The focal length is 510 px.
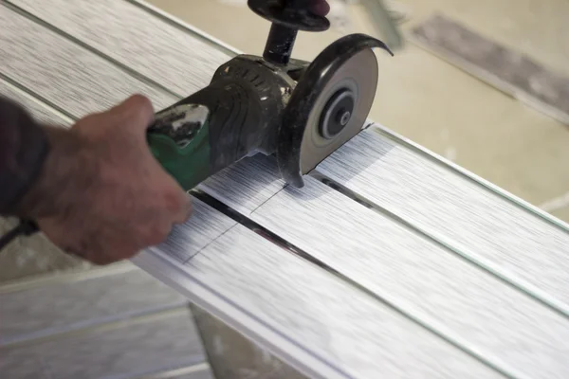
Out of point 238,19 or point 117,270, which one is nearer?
point 117,270

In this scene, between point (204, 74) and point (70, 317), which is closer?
point (70, 317)

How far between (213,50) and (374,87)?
0.31 m

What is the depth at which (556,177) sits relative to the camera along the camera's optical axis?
3.54 ft

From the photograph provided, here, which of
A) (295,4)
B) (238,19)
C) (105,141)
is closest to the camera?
(105,141)

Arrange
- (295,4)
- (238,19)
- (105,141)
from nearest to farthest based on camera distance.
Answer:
(105,141), (295,4), (238,19)

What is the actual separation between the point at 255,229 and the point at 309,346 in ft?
0.51

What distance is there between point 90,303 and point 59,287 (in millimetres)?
47

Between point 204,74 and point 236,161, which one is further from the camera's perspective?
point 204,74

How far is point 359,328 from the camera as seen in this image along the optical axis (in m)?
0.56

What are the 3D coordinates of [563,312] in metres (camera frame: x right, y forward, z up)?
(0.33, 0.60, -0.15)

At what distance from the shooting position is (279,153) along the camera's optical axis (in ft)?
1.95

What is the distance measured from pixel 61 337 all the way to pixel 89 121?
1.18ft

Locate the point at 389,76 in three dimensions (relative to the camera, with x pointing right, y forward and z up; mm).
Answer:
(256, 1237, 277)

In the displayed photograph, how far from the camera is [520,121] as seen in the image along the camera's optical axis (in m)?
1.17

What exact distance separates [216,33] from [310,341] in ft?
3.08

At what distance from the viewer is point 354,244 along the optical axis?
2.03 ft

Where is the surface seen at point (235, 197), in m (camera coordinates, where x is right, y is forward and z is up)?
(-0.06, 0.64, -0.01)

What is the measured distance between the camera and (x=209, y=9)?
1.32m

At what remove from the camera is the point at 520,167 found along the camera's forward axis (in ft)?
3.58

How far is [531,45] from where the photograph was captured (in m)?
1.35

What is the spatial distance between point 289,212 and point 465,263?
0.23 m

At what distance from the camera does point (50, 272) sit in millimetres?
680
